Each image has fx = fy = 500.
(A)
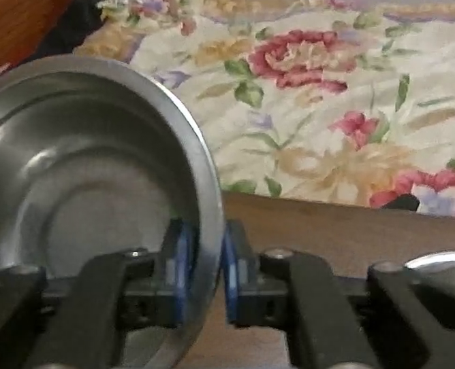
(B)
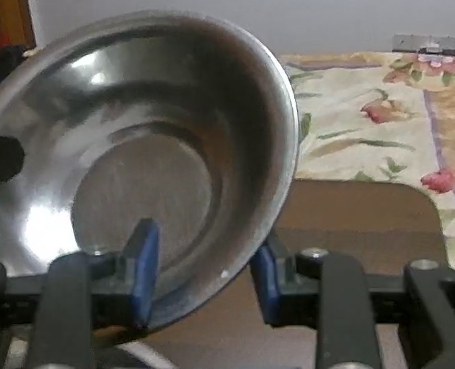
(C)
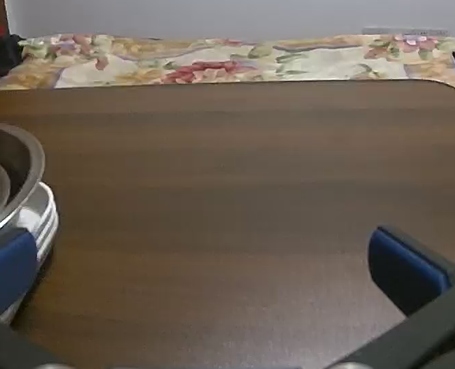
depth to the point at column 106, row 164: 40.9cm
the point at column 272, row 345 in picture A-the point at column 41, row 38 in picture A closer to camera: the point at column 272, row 345 in picture A
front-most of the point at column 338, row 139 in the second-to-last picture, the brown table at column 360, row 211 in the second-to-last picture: the brown table at column 360, row 211 in the second-to-last picture
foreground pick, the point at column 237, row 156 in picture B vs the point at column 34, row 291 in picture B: the point at column 34, row 291 in picture B
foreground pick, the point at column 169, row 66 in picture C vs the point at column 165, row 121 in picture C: the point at column 165, row 121 in picture C
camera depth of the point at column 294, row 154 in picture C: 40.6cm
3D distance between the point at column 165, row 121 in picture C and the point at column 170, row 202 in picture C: 13.5cm
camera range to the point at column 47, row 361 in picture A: 6.1cm
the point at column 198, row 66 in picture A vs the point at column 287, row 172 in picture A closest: the point at column 287, row 172 in picture A
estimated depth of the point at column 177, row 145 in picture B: 17.3cm
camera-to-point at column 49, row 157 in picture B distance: 18.0cm
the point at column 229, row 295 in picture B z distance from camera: 35.5cm
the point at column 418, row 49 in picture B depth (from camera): 198.8cm
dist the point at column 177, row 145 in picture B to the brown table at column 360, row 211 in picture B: 27.9cm
